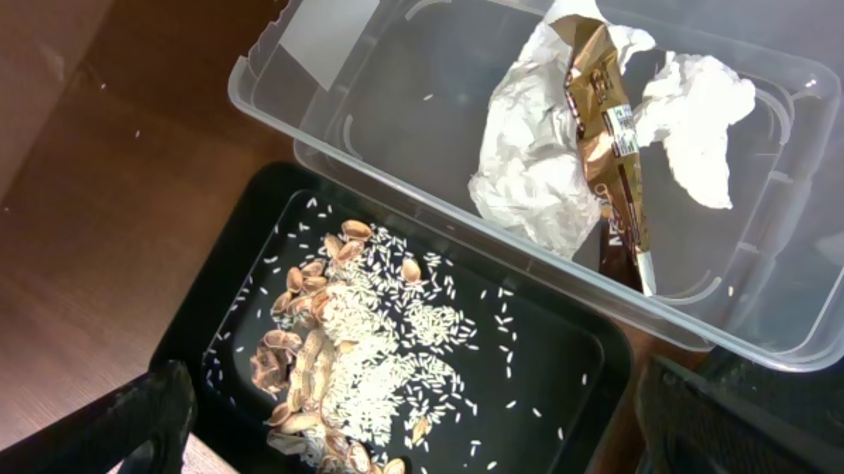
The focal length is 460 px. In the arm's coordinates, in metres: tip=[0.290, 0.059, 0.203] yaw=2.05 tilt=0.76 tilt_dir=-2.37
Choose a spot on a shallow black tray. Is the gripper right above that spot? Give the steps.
Shallow black tray: at (573, 351)
Spot straight below the gripper: (505, 357)
Offset right in the picture ≈ 0.042 m
Offset up in the picture ≈ 0.004 m
Picture right, in the arm's axes = (cos(yaw), sin(yaw)) = (cos(2.05), sin(2.05)) = (-0.461, 0.887)
Picture up, in the arm's axes = (-sin(yaw), cos(yaw)) = (-0.887, -0.461)
Move = offset right * picture right + offset up * picture up = 0.042 * (-0.461, 0.887) + 0.004 * (-0.887, -0.461) = (-0.023, 0.035) m
Target = tip + move = (0.290, 0.059) + (-0.023, 0.035) = (0.267, 0.094) m
Distance to move = sqrt((-0.023)^2 + 0.035^2) = 0.042 m
Lined up (within 0.02 m)? 0.042 >= 0.02, so no
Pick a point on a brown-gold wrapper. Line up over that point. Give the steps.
Brown-gold wrapper: at (594, 90)
Spot straight below the gripper: (505, 357)
Offset right in the picture ≈ 0.063 m
Offset up in the picture ≈ 0.153 m
Picture right, in the arm's axes = (cos(yaw), sin(yaw)) = (cos(2.05), sin(2.05)) = (-0.461, 0.887)
Picture up, in the arm's axes = (-sin(yaw), cos(yaw)) = (-0.887, -0.461)
Move = offset right * picture right + offset up * picture up = 0.063 * (-0.461, 0.887) + 0.153 * (-0.887, -0.461) = (-0.165, -0.015) m
Target = tip + move = (0.290, 0.059) + (-0.165, -0.015) = (0.125, 0.044) m
Distance to move = sqrt((-0.165)^2 + (-0.015)^2) = 0.166 m
Lined up before the move (within 0.02 m)? 0.166 >= 0.02, so no
